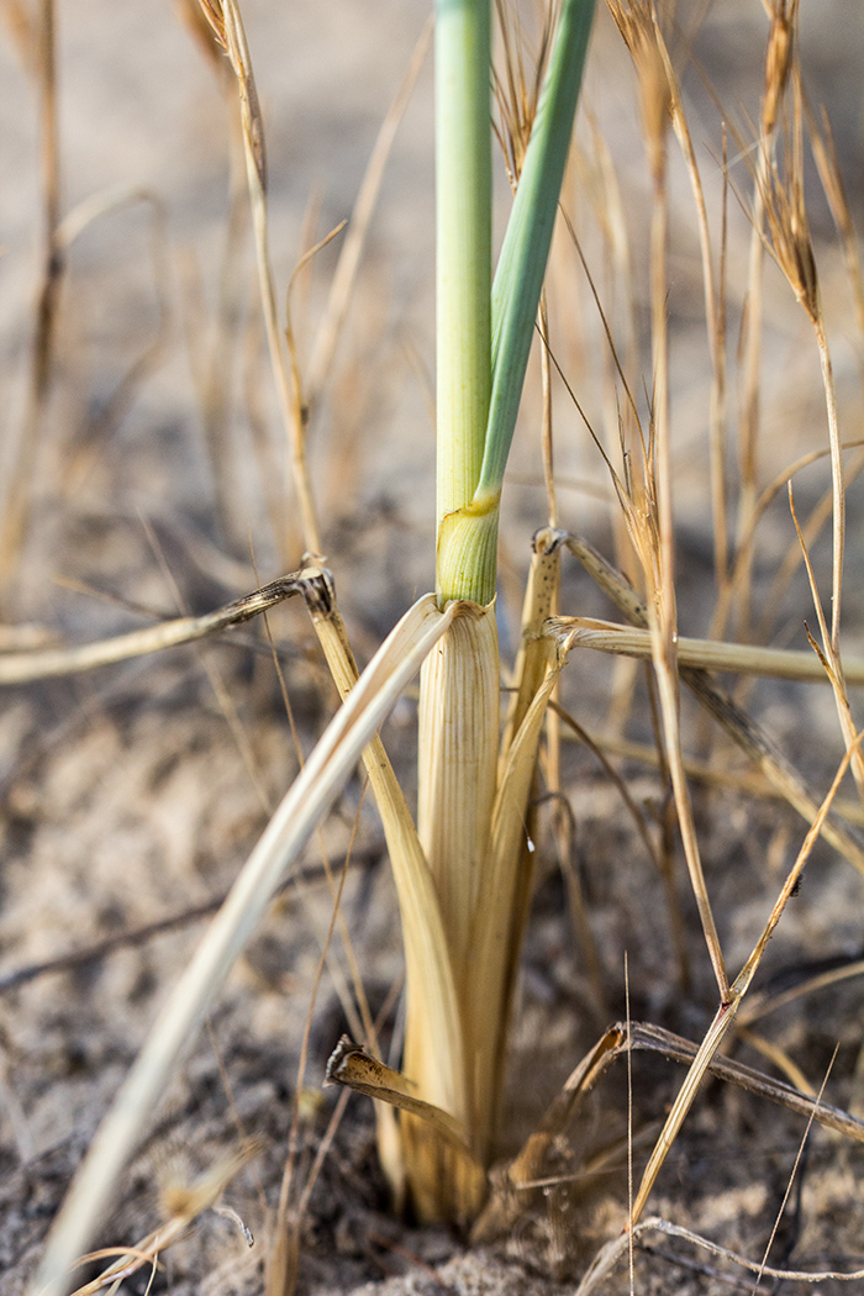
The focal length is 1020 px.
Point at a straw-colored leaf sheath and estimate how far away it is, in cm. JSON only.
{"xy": [416, 911], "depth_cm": 7.9}
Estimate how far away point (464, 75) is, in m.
0.063
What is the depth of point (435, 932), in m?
0.080
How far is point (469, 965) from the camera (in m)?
0.085
